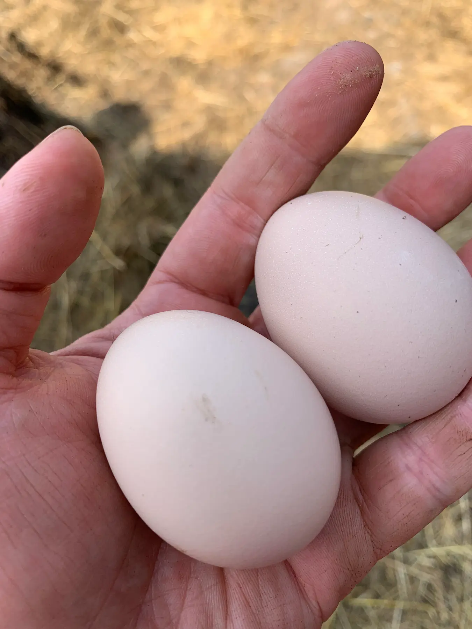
width of the eggshell near (217, 439)? (Unit: millimeters)
~42mm

Tell me the distance from the viewpoint to the eggshell near (217, 439). (Unit: millimeters)
~132mm

